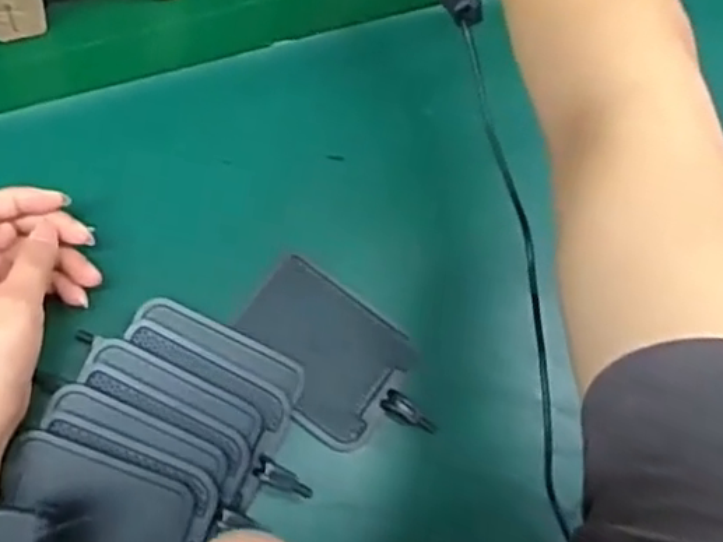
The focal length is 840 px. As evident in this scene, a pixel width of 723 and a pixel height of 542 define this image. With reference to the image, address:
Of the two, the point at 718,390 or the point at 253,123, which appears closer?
the point at 718,390

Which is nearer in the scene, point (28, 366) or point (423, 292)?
point (28, 366)

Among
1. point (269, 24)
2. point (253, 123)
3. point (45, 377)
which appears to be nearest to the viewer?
point (45, 377)

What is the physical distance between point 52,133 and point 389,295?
0.227m

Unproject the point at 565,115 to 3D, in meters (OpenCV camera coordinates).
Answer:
(0.090, -0.071, 0.387)

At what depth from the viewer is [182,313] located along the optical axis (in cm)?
45.5

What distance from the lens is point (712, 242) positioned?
33.9cm

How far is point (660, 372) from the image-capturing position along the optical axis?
0.308 meters

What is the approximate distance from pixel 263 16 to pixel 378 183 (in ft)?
0.499

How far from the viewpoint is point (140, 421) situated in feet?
1.421

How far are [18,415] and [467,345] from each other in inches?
10.39

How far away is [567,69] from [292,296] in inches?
7.65

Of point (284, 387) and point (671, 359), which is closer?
point (671, 359)

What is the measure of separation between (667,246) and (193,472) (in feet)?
0.817

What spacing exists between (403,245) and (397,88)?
0.097 metres

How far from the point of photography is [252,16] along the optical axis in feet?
1.843

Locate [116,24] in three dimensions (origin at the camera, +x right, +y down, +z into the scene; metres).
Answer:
(-0.163, -0.165, 0.531)

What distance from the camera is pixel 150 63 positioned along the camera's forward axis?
1.813ft

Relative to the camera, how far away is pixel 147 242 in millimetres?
486

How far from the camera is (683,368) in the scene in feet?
0.999

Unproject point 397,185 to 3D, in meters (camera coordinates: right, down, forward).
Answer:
(0.021, -0.054, 0.522)

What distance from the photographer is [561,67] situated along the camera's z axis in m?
0.388

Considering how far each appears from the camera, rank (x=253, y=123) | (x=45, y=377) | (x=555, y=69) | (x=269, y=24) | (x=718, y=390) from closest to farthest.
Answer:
1. (x=718, y=390)
2. (x=555, y=69)
3. (x=45, y=377)
4. (x=253, y=123)
5. (x=269, y=24)
